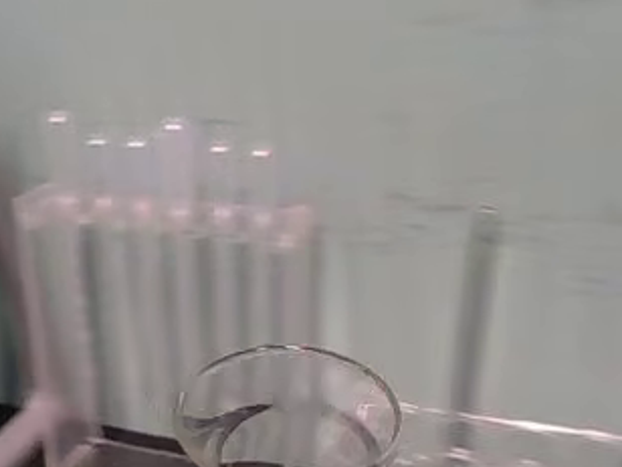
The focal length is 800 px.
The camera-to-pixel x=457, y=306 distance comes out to seventeen inches.
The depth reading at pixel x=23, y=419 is twenty inches.
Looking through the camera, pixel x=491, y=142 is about sixteen inches away.
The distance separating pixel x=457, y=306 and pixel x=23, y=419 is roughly twelve inches.
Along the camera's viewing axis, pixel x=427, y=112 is sixteen inches out.
